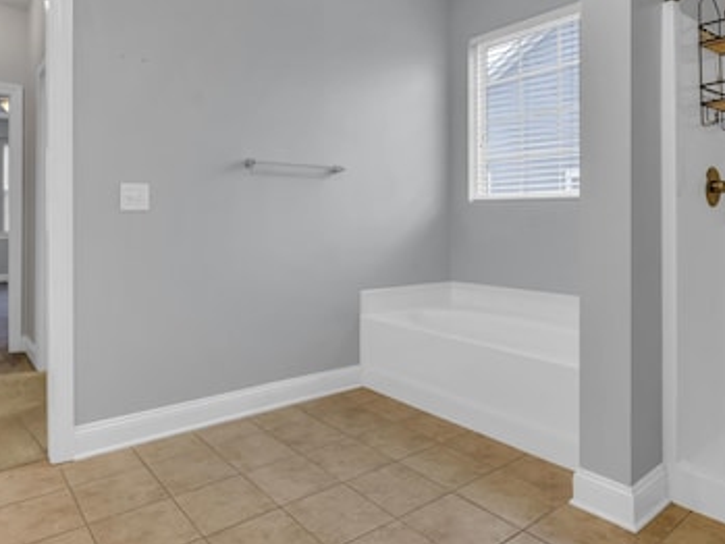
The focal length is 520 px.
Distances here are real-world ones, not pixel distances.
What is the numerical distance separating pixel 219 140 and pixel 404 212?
4.45ft

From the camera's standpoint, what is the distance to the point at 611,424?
6.24 feet

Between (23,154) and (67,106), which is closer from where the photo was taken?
(67,106)

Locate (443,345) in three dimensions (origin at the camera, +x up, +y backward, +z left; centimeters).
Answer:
(-34, -270, -38)

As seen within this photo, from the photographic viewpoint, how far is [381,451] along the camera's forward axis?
2.34m

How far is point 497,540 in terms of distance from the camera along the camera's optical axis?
1.77 meters

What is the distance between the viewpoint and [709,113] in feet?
6.94

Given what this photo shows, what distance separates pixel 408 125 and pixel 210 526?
247 cm

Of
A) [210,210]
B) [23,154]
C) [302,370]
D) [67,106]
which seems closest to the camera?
[67,106]

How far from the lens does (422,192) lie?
3.44 meters

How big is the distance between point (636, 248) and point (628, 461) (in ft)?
2.27

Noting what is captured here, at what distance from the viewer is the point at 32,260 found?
139 inches

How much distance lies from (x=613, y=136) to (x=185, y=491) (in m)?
1.95

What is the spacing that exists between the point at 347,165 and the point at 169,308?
1.30m

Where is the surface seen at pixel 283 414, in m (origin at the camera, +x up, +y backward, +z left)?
(-0.70, -2.69, 0.42)

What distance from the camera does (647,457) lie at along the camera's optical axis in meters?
1.96

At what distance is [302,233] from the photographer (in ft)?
9.20

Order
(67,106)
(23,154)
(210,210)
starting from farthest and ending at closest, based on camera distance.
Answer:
(23,154) > (210,210) > (67,106)

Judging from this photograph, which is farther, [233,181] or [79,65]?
[233,181]

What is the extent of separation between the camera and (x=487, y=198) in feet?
11.3

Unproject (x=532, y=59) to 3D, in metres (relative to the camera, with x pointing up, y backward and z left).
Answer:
(1.32, -3.17, -1.02)

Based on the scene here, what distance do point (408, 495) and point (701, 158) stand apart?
5.41ft
